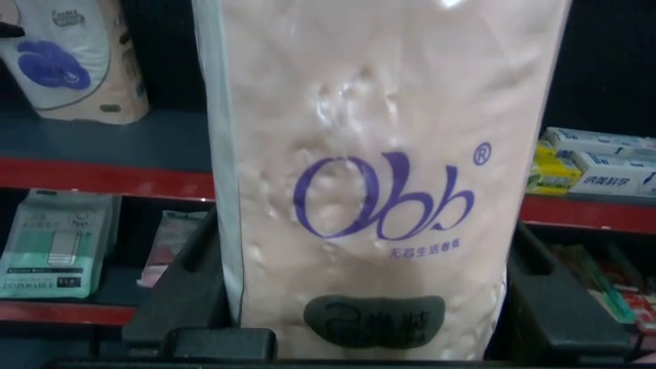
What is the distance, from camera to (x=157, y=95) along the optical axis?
540 mm

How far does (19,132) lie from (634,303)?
1329 millimetres

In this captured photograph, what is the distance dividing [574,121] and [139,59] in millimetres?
733

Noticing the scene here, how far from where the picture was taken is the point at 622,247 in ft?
3.346

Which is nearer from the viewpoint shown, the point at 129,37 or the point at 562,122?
the point at 129,37

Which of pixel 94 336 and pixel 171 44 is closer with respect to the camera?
pixel 171 44

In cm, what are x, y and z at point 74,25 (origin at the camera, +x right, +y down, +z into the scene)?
(-30.3, -19.3, 39.9)

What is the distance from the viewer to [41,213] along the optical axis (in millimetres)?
740

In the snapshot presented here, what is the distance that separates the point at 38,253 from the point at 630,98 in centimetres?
117.7

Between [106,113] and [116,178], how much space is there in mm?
115

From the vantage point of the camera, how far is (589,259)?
96.6 centimetres

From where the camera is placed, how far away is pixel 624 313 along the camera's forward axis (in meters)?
0.845

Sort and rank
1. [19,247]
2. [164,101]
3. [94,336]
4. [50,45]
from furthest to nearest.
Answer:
[94,336] > [19,247] > [164,101] > [50,45]

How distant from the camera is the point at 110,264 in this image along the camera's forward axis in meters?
0.799

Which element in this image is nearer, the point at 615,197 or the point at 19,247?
the point at 615,197

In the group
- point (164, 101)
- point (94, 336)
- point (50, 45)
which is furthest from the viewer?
point (94, 336)

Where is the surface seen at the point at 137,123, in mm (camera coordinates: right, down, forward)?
(-285, -94, 501)

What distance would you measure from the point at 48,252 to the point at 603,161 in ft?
3.447

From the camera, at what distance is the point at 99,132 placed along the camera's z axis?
47.4cm

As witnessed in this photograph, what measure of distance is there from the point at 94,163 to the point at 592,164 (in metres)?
0.690

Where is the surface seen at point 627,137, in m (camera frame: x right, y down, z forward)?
(0.516, -0.084, 0.579)

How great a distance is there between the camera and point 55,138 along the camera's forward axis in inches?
17.82

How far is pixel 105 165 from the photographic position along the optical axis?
42.8cm
